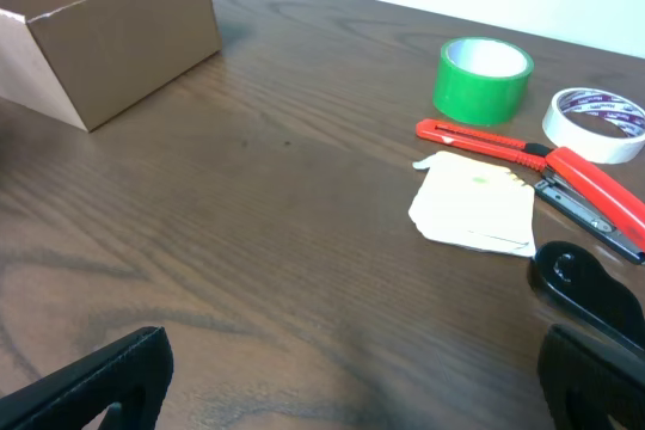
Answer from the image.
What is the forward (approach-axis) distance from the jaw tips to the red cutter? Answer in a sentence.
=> It's 192 mm.
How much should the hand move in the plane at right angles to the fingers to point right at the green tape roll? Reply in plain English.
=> Needs 102 mm to the right and 34 mm up to point at the green tape roll.
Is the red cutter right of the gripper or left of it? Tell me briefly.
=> right
